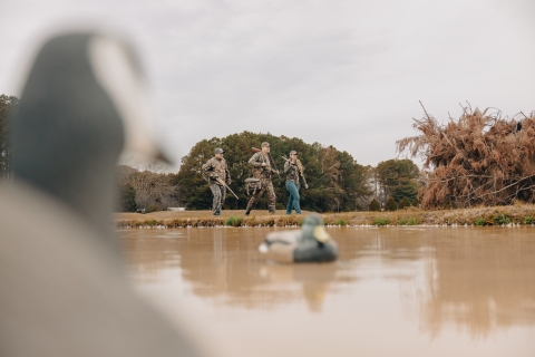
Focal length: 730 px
**Question:** Need to know how long the duck decoy in water near (301, 243) is before moving on.
**Answer:** 0.32 m.

**Question:** how wide the duck decoy in water near (301, 243) is?
**Answer:** 0.18 m.

**Question:** Tell me the distance between the camera and the duck decoy in water near (301, 243).
**Answer:** 3.13 m.

